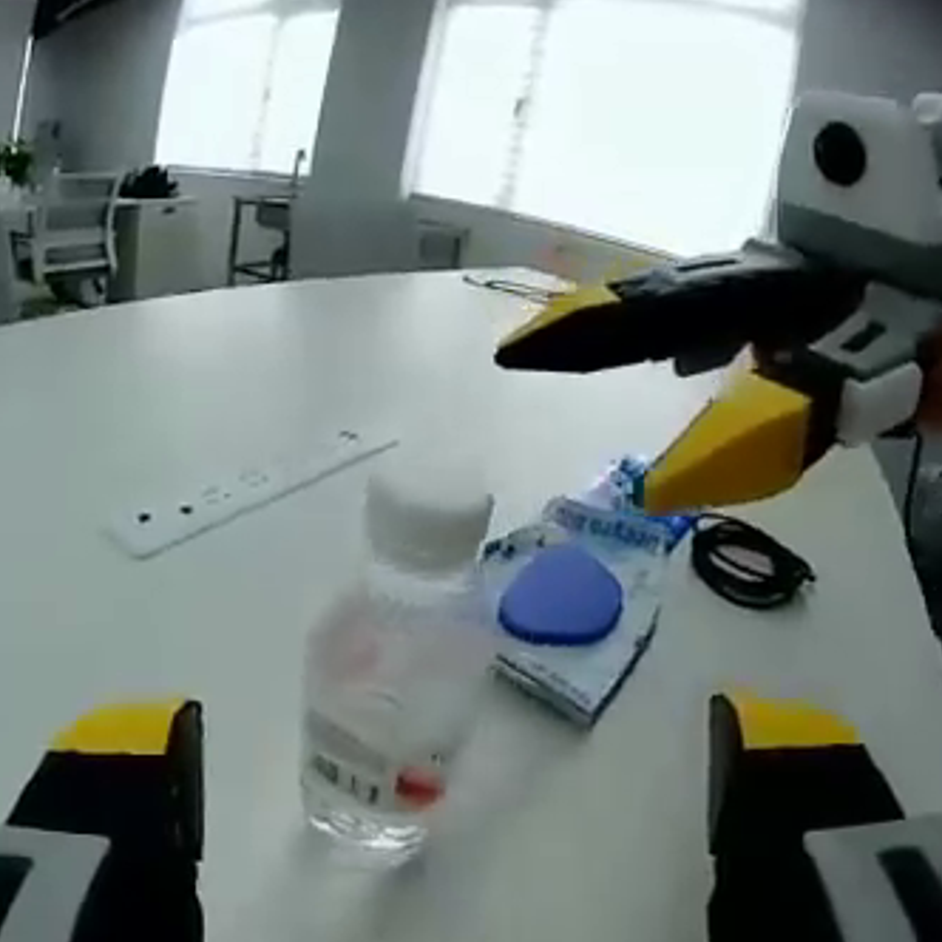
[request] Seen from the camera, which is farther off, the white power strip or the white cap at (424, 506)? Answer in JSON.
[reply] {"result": "white power strip"}
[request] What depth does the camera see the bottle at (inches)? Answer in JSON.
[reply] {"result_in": 5.9}
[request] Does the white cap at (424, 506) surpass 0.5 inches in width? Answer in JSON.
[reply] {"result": true}
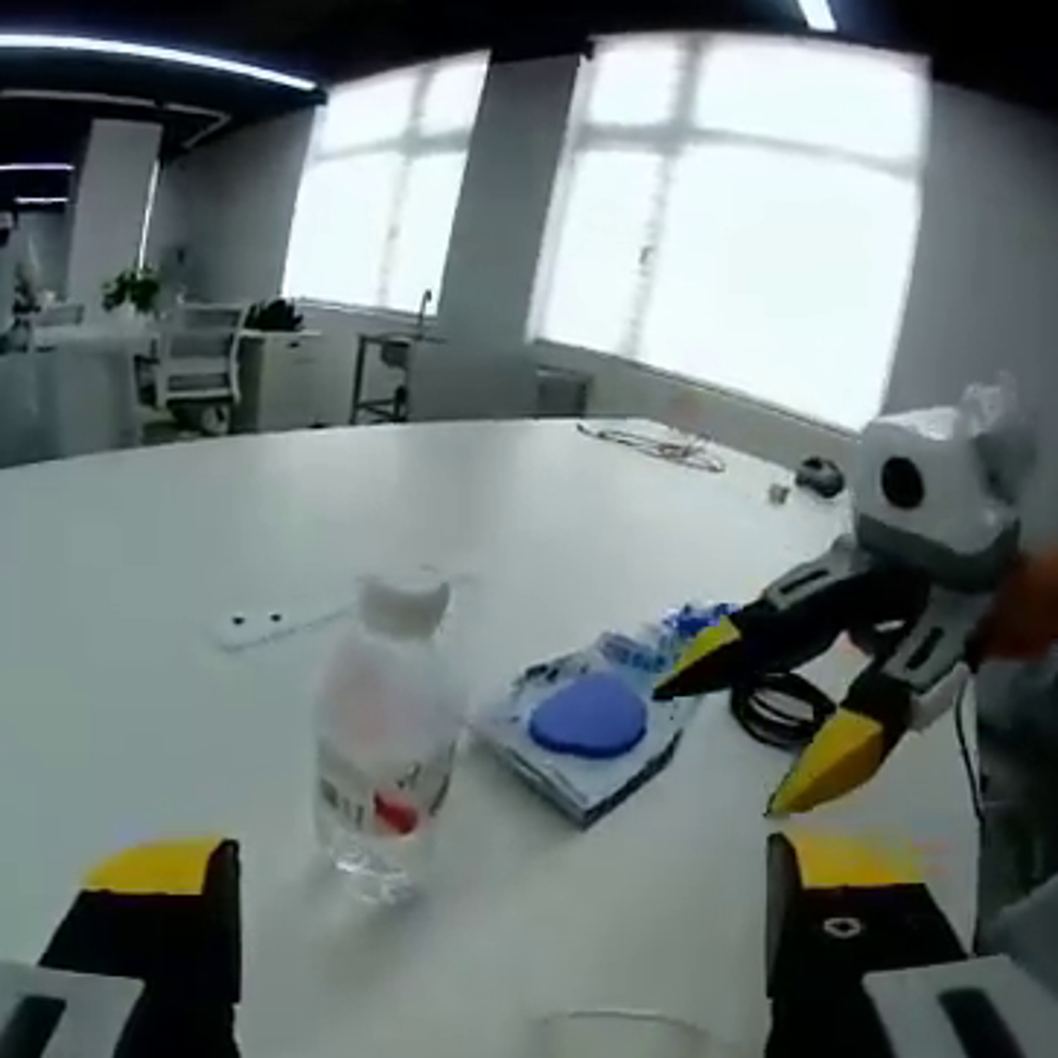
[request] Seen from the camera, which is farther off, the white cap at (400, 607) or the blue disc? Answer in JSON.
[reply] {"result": "blue disc"}
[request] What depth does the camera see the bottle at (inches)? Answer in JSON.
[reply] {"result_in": 8.9}
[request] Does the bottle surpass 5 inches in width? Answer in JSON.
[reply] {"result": false}
